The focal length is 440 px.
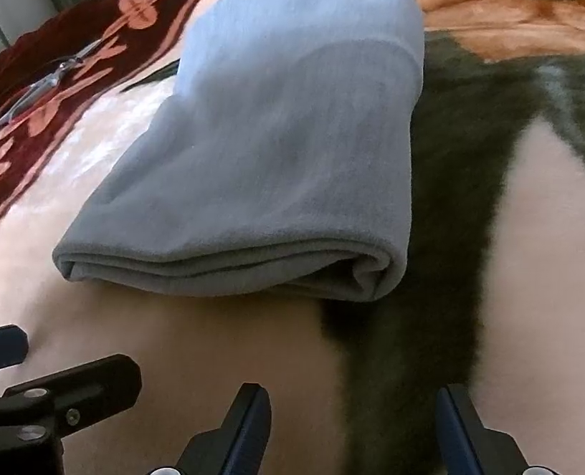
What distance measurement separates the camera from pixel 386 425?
0.117m

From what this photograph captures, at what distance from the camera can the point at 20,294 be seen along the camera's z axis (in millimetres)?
210

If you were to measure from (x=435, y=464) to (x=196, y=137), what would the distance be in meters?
0.167

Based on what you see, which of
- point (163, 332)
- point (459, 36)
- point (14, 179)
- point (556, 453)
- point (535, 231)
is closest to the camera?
point (556, 453)

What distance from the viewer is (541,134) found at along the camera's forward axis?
0.556 feet

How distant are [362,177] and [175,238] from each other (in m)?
0.066

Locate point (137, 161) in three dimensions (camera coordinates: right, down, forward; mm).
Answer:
(-75, -37, 201)

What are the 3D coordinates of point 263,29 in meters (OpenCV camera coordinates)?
(-0.018, -0.108, 0.213)

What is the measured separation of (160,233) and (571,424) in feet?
0.480

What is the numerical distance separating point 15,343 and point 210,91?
0.497 feet

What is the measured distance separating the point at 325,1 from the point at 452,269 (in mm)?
153

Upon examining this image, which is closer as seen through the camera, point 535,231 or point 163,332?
point 535,231

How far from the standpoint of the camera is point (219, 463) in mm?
79

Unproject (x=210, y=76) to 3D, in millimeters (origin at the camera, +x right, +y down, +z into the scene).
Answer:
(-44, -84, 217)

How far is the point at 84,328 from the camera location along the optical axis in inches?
7.00

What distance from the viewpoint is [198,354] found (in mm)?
151

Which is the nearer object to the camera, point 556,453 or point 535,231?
point 556,453

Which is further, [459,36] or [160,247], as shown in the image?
[459,36]

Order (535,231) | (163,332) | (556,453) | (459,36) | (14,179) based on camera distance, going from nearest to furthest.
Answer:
(556,453) < (535,231) < (163,332) < (459,36) < (14,179)

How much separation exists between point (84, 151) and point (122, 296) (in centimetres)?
18.1

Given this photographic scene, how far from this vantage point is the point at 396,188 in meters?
0.125

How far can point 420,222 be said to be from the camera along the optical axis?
15.8 cm

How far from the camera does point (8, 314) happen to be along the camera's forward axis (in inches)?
7.99
